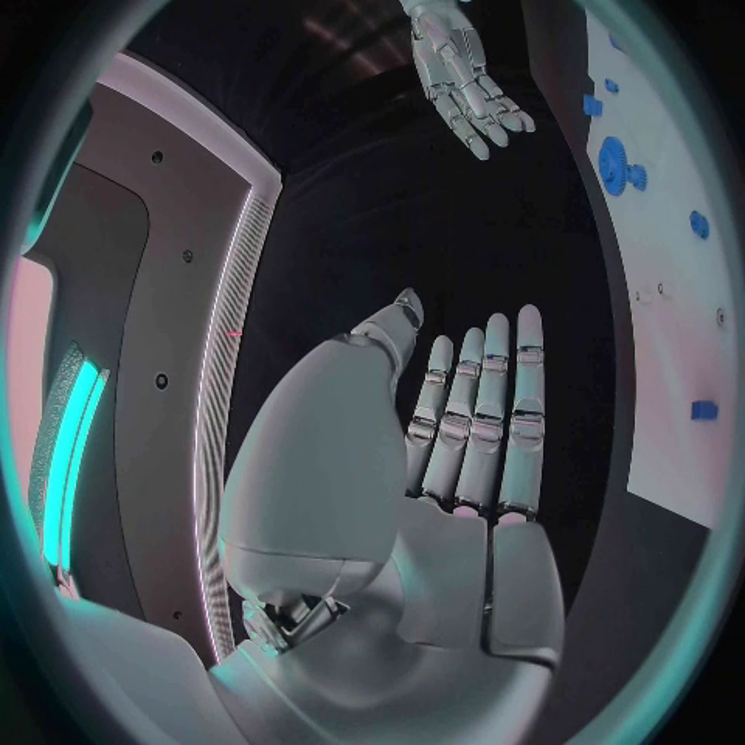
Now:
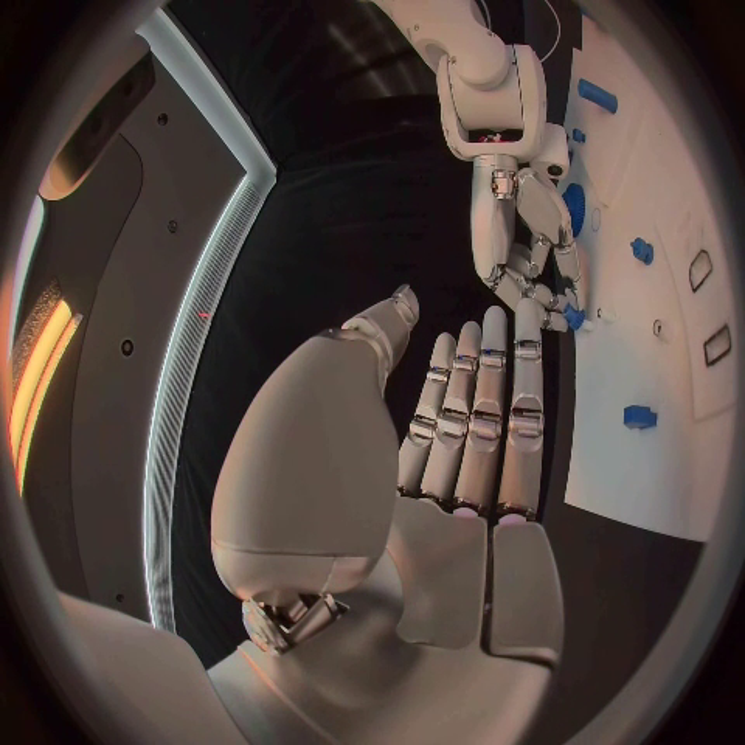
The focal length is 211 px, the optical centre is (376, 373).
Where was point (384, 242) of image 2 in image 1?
[404, 224]
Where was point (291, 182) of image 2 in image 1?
[297, 183]
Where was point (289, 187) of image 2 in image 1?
[296, 188]
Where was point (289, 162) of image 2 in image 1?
[292, 164]
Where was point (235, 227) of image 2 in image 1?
[249, 241]
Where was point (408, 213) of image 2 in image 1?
[425, 188]
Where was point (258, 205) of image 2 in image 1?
[268, 214]
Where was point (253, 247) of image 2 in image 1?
[271, 256]
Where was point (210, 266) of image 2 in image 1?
[230, 285]
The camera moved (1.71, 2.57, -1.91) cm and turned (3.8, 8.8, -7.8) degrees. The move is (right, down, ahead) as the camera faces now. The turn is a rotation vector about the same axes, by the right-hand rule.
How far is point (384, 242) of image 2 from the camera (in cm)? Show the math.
Match in image 1: (404, 224)
Lens distortion: too large to triangulate
Estimated depth ≈ 75.0 cm
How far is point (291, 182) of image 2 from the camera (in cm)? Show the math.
Match in image 1: (297, 183)
Lens distortion: too large to triangulate
Estimated depth ≈ 116.4 cm
